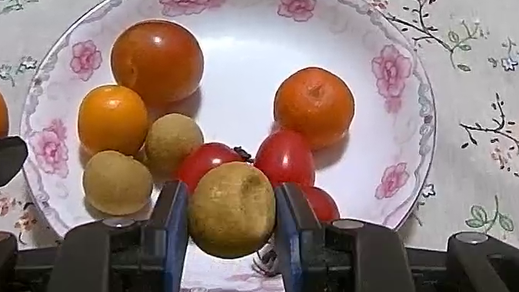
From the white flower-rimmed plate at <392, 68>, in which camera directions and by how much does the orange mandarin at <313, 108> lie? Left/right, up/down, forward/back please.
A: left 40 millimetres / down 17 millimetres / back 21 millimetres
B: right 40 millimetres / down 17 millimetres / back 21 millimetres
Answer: A
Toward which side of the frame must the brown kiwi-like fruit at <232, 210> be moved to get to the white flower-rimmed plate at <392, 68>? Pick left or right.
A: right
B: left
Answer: A
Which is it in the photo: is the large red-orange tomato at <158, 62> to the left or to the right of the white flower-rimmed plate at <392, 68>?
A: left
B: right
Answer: A
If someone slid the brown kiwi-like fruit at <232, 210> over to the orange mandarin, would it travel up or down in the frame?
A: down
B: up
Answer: B
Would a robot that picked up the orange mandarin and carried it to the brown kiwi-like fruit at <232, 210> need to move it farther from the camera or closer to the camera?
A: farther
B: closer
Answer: B
